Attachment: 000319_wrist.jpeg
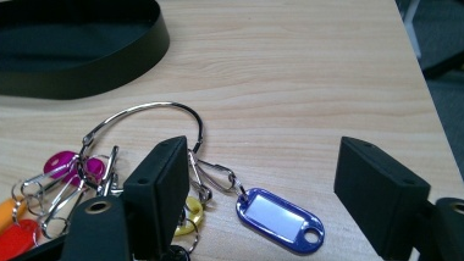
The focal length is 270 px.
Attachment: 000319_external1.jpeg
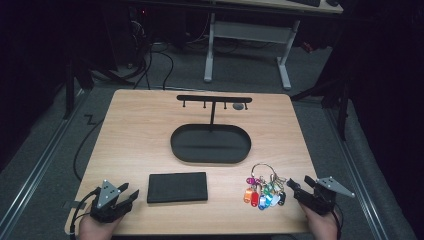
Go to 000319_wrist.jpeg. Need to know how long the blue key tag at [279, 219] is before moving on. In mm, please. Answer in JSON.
{"answer_mm": 47}

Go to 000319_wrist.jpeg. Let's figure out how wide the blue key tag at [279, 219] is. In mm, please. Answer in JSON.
{"answer_mm": 21}

